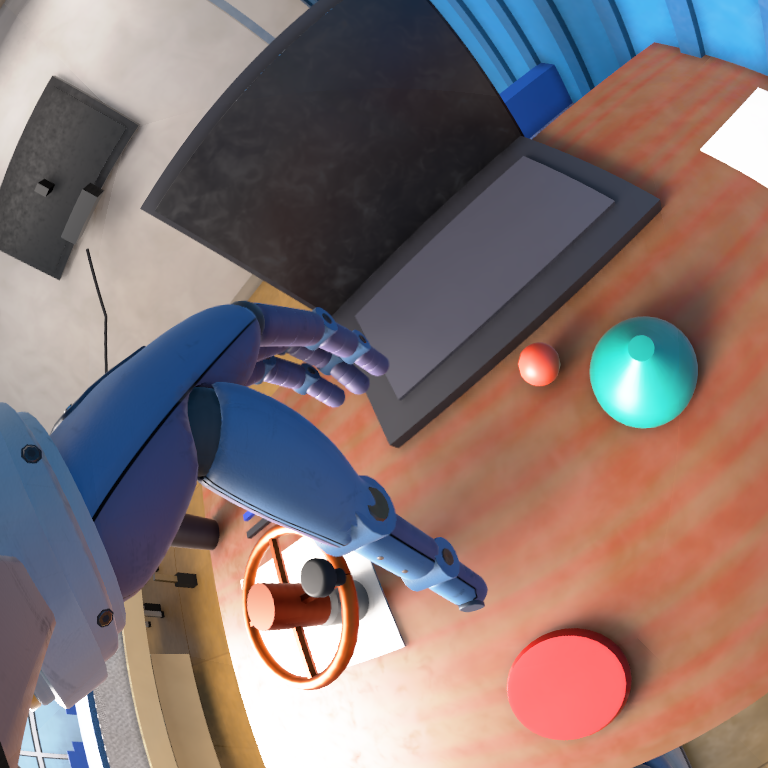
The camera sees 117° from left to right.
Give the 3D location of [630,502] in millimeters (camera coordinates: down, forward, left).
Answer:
(105, 272, -218)

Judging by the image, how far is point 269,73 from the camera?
1.055 ft

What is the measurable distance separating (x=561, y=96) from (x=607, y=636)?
1.203 m

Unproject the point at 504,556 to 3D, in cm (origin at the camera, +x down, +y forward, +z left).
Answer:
(16.9, 33.0, -11.8)

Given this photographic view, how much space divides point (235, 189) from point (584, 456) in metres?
0.505

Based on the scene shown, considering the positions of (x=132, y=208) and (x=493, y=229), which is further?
(x=132, y=208)

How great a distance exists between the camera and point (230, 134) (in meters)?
0.360

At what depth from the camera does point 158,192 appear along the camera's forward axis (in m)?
0.388

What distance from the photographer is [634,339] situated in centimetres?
26.7

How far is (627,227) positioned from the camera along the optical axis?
0.332 metres

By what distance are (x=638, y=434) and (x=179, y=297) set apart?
3.055 m

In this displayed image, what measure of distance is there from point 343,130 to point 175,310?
2801mm

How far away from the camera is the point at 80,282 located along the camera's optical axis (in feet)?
7.005

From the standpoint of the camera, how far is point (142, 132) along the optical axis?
166.4cm

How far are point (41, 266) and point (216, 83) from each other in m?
1.768

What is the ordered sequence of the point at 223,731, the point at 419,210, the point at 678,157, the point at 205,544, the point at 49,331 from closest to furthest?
the point at 678,157
the point at 419,210
the point at 205,544
the point at 223,731
the point at 49,331

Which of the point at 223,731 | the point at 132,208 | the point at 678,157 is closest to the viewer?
the point at 678,157

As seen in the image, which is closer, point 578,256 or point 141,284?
point 578,256

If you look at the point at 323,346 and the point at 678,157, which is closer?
the point at 323,346

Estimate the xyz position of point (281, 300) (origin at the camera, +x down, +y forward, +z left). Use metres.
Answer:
(-0.570, 2.461, 0.699)

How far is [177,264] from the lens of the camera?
2.423 metres

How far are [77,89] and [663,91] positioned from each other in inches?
108.97

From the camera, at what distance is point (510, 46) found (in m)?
0.748
